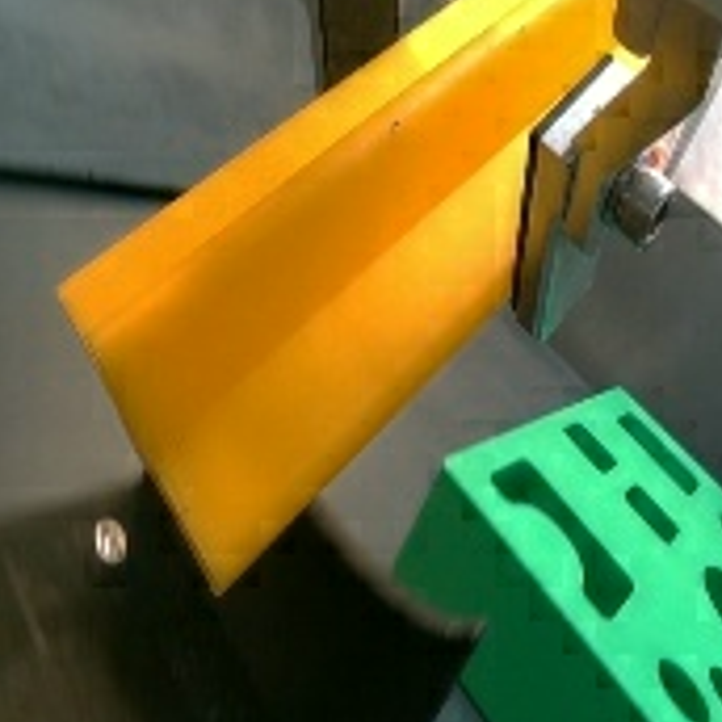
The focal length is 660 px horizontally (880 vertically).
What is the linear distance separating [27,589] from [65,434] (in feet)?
0.20

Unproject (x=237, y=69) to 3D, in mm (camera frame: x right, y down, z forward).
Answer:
(-86, -152, 456)

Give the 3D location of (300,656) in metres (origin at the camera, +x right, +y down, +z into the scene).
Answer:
(-0.017, 0.064, 0.195)

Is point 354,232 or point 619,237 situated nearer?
point 354,232

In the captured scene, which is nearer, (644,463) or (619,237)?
(644,463)

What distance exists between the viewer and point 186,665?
0.20m

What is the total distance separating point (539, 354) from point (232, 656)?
404mm

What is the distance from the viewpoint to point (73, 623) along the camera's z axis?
194 mm

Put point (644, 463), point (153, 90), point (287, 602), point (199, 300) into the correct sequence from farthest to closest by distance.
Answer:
point (153, 90), point (644, 463), point (287, 602), point (199, 300)

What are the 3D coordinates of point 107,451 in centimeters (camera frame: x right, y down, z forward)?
(-9.4, 2.5, 25.2)

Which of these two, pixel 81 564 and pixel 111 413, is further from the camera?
pixel 111 413

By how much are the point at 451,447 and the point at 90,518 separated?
0.21 m

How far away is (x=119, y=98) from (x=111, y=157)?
1.13 inches

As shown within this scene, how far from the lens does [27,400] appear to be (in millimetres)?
250

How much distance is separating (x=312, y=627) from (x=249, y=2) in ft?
1.26

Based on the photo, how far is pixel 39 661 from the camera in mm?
182

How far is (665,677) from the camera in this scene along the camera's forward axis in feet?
0.80

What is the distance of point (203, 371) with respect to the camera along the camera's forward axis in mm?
109

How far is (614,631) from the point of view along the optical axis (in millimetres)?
236

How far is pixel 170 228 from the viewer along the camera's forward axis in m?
0.11

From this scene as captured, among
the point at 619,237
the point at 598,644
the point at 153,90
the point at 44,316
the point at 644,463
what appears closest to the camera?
the point at 598,644

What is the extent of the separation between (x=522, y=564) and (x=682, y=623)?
0.265 ft

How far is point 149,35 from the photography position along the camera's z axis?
0.40 m
